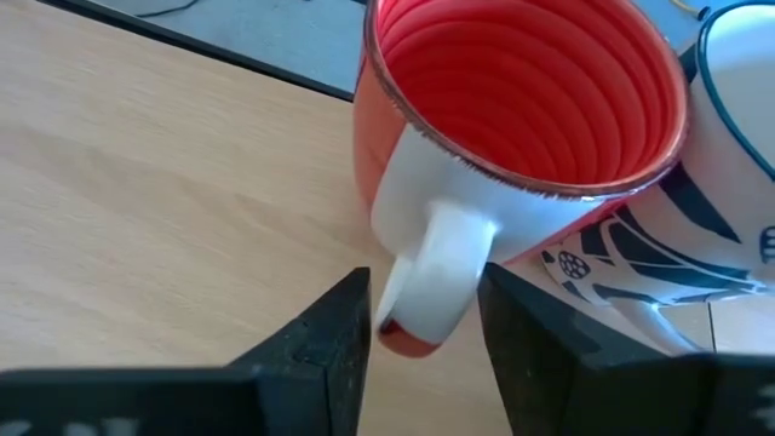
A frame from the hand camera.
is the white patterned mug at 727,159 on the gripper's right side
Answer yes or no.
Yes.
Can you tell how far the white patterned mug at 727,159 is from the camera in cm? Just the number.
9.7
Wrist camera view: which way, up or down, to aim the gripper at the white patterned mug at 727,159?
up
